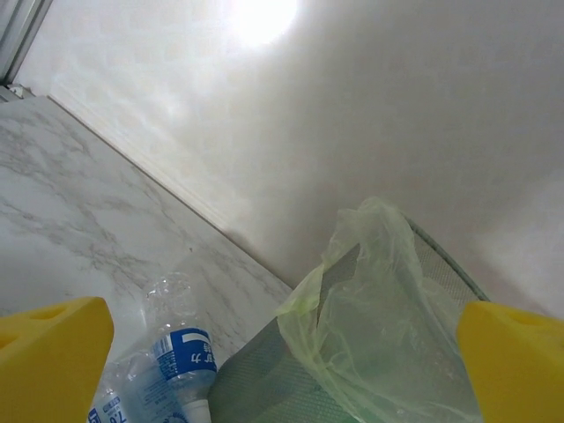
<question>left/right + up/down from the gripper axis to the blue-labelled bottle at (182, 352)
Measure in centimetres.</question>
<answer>10.1 centimeters left and 21.8 centimeters down in the tool frame.</answer>
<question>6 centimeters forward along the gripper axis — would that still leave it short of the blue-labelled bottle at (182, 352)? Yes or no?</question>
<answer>yes</answer>
